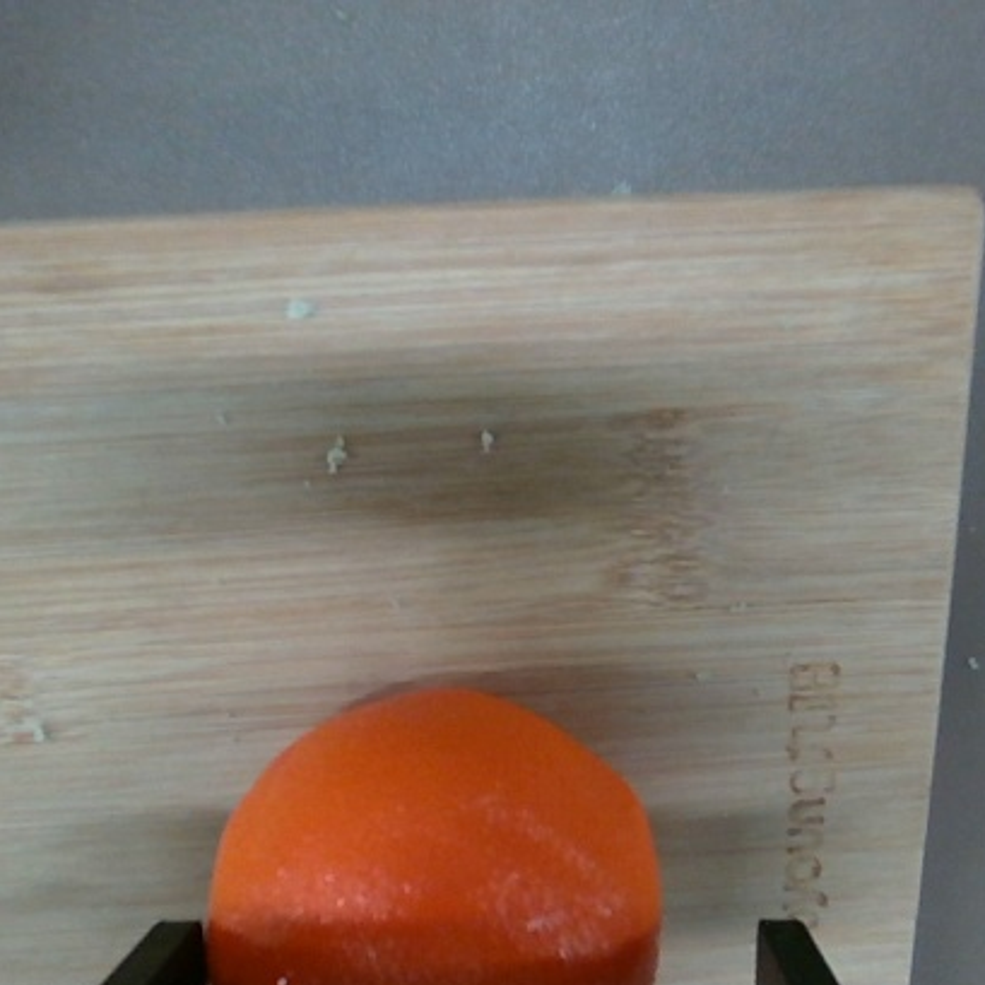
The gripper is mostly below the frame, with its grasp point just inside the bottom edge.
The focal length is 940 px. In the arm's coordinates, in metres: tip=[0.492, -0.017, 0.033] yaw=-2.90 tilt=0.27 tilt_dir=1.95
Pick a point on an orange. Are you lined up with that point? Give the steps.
Orange: pixel (434, 913)
Spot straight below the gripper: (483, 941)
Offset right in the picture ≈ -0.006 m
Offset up in the picture ≈ 0.027 m
Picture right, in the arm's axes = (cos(yaw), sin(yaw)) = (cos(-2.90), sin(-2.90)) = (-0.971, -0.239)
Picture up, in the arm's axes = (-sin(yaw), cos(yaw)) = (0.239, -0.971)
Move = offset right · picture right + offset up · picture up = -0.006 · (-0.971, -0.239) + 0.027 · (0.239, -0.971) = (0.012, -0.025) m
Goal = tip + move = (0.492, -0.017) + (0.012, -0.025) = (0.504, -0.042) m
Length of the move = √(0.012² + (-0.025)²) = 0.028 m
Lined up (within 0.02 m)? 0.028 ≥ 0.02, so no
